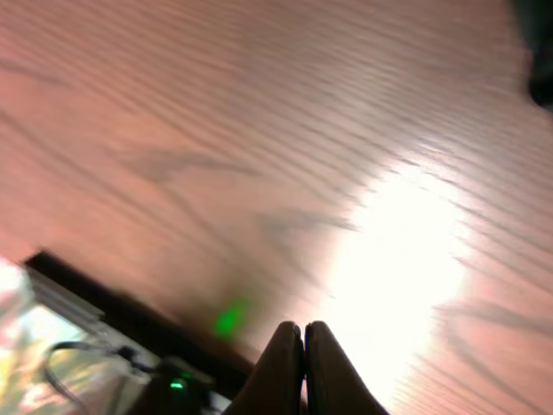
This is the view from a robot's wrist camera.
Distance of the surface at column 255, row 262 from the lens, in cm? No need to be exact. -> Approximately 26cm.
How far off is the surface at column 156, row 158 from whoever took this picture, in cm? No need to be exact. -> The camera is 25cm from the surface at column 156, row 158.
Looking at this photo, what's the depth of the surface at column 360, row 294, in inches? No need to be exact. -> That's 9in.
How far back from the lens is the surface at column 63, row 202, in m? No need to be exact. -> Somewhere near 0.33m.
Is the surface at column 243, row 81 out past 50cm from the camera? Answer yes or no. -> no
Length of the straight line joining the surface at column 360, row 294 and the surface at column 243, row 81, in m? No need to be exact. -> They're about 0.14m apart.
